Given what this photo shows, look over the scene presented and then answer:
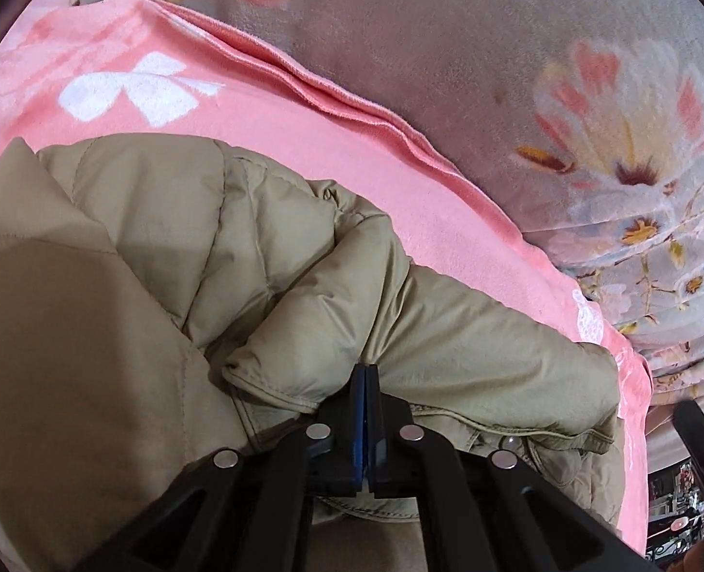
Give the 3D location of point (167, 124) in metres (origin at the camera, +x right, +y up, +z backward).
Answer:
(-0.104, 0.091, -0.125)

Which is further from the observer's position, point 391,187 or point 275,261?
point 391,187

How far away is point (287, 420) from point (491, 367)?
8.9 cm

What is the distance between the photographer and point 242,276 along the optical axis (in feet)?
0.32

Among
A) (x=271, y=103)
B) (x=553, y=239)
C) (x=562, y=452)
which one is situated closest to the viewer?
(x=562, y=452)

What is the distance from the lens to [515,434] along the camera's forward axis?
12.2cm

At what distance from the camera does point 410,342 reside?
115 millimetres

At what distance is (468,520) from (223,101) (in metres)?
0.23

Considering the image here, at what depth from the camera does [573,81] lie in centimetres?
12.5

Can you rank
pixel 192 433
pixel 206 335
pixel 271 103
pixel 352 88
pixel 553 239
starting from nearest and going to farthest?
pixel 192 433
pixel 206 335
pixel 271 103
pixel 352 88
pixel 553 239

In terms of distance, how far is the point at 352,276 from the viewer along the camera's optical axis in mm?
107

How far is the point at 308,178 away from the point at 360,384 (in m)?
0.12

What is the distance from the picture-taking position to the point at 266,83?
17.8cm

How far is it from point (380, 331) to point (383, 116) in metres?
0.18

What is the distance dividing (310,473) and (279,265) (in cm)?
7.2

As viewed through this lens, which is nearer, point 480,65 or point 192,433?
point 192,433

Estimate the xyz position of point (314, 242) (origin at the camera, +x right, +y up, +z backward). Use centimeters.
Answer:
(-1.5, 1.7, -11.6)

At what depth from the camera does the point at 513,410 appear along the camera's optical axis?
118mm

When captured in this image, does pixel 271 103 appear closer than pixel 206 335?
No

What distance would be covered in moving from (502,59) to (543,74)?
3.1 cm

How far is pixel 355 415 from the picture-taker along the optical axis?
8.3 centimetres

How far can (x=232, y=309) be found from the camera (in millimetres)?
97

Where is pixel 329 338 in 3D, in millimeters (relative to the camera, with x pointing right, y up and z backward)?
(-7, -17, -95)
